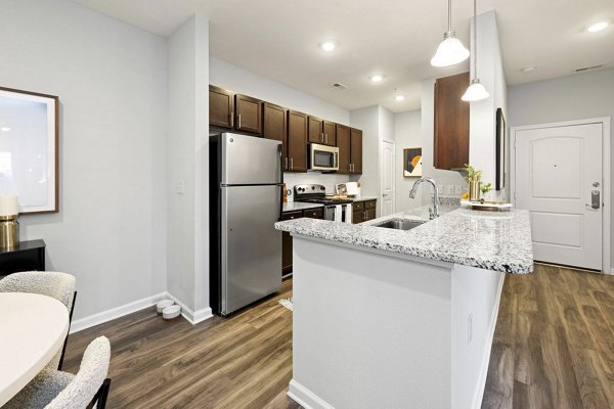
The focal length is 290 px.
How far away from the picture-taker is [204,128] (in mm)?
2531

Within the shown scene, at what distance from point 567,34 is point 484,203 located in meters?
2.16

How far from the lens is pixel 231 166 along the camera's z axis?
257 cm

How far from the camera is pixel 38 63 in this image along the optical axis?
216 centimetres

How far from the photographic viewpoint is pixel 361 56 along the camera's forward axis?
10.9ft

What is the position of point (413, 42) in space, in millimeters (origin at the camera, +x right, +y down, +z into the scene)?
(1093, -1658, 2975)

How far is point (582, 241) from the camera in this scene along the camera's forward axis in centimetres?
402

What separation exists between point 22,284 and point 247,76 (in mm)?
3234

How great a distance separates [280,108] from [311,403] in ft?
10.8

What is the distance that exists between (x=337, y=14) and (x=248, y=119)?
4.75 feet

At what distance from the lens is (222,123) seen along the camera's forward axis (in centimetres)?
314

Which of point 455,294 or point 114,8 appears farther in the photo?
point 114,8

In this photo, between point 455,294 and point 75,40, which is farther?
point 75,40

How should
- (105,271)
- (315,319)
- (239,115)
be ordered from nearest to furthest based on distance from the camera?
1. (315,319)
2. (105,271)
3. (239,115)

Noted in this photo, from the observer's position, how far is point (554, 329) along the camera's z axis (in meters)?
2.39

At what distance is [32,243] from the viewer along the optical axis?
2057 millimetres

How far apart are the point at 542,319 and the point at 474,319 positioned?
5.60ft

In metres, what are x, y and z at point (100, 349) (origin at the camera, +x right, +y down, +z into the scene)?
(-0.53, 0.37, 0.75)

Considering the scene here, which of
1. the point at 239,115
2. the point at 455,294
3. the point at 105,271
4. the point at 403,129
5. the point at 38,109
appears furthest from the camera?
the point at 403,129

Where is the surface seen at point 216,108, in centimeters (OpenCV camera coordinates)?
(-96, -101, 308)

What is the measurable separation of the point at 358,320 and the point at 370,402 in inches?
14.1

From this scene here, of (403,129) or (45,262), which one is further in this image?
(403,129)

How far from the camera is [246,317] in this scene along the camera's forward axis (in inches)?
103
